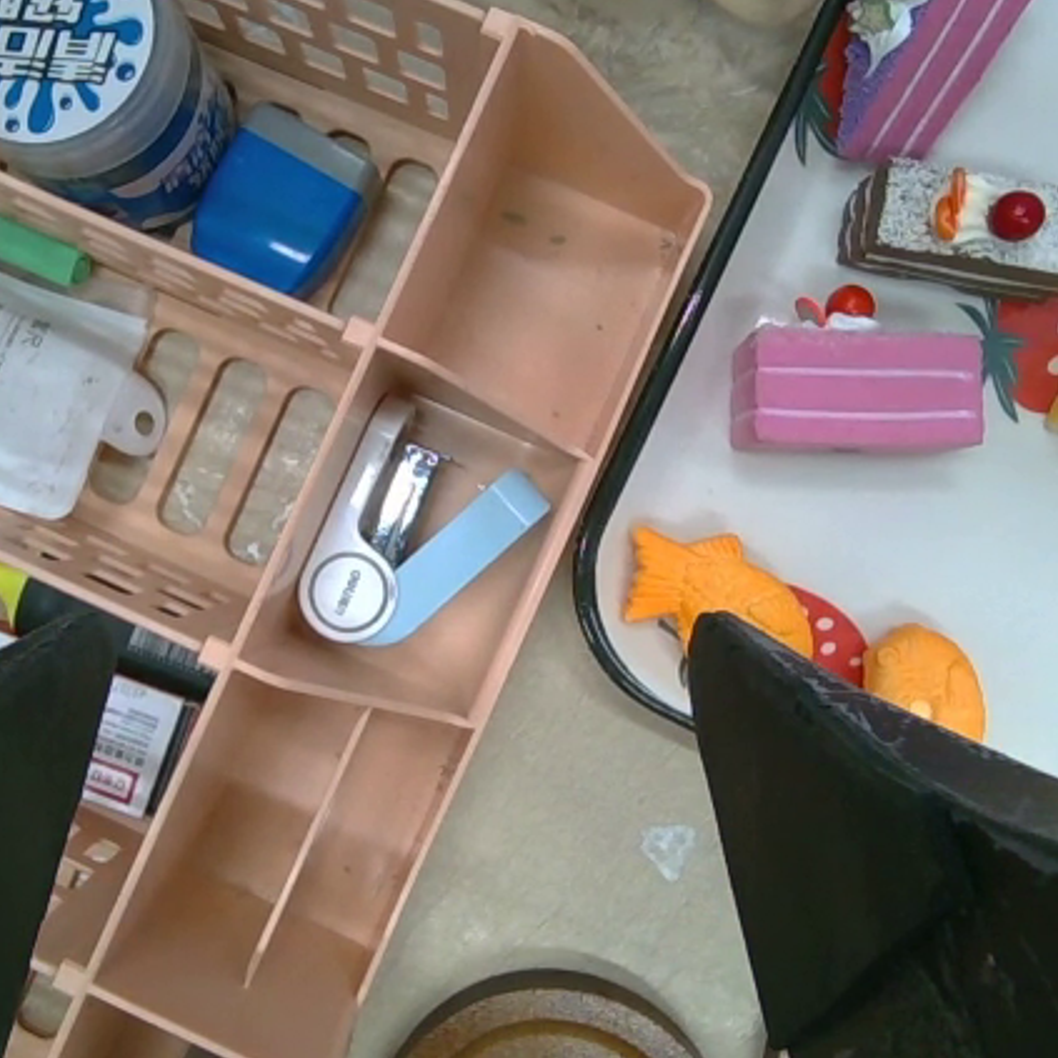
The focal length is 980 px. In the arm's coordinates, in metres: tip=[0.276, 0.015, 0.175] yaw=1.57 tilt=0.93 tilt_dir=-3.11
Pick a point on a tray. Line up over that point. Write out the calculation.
Tray: pixel (1014, 544)
Going straight down, the gripper lands at: (431, 606)
Gap right in the picture ≈ 0.179 m
Gap up in the picture ≈ 0.017 m
Picture right, in the arm's axes = (cos(yaw), sin(yaw)) = (cos(1.57), sin(1.57)) = (0.001, 1.000)
Picture up, in the arm's axes = (-sin(yaw), cos(yaw)) = (-1.000, 0.001)
Move = gap right * picture right + gap up * picture up = 0.179 * (0.001, 1.000) + 0.017 * (-1.000, 0.001) = (-0.017, 0.179) m
Target = tip + move = (0.276, 0.015) + (-0.017, 0.179) = (0.259, 0.194) m
Length of the move = sqrt((-0.017)^2 + 0.179^2) = 0.180 m
Already lined up (within 0.02 m)? 0.180 >= 0.02, so no
